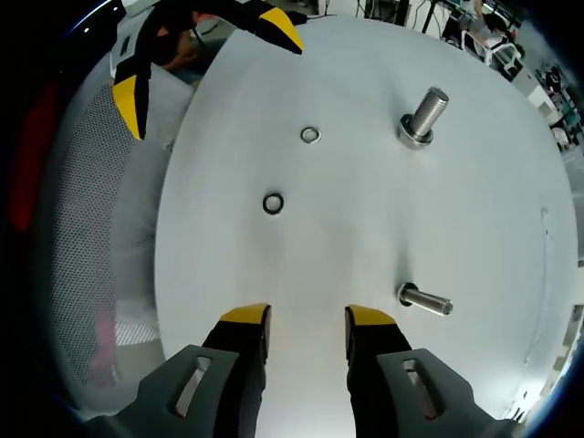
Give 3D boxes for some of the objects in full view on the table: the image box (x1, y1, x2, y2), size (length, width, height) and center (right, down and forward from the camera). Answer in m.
- silver metal bolt: [397, 283, 454, 316]; [0.017, 0.012, 0.061]; [0.085, 0.054, 0.100] m

